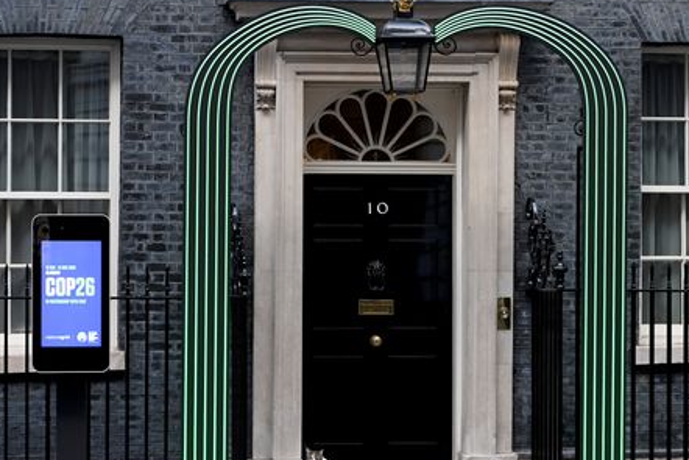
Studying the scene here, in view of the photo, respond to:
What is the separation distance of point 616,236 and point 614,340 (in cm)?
65

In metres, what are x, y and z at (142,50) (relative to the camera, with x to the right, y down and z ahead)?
(-1.37, -1.22, 13.02)

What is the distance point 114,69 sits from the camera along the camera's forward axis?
521 inches

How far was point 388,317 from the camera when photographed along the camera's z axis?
13490 mm

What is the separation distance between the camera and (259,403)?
42.8 feet

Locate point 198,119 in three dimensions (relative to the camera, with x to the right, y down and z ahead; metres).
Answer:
(-0.87, -0.66, 11.49)

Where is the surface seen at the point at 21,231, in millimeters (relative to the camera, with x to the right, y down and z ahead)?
(-2232, 11, 13231)

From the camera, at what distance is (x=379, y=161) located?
13.5 meters

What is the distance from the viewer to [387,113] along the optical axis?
44.3 ft

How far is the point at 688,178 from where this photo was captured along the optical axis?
541 inches

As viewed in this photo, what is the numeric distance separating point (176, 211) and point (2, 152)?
1295 millimetres

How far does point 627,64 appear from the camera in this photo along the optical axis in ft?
43.8

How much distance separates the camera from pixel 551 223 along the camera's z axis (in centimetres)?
1329

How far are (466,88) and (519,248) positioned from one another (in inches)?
46.3

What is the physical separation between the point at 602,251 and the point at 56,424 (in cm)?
353

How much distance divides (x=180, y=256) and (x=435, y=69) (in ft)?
7.09

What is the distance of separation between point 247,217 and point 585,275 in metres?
2.48

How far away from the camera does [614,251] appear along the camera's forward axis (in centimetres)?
1185
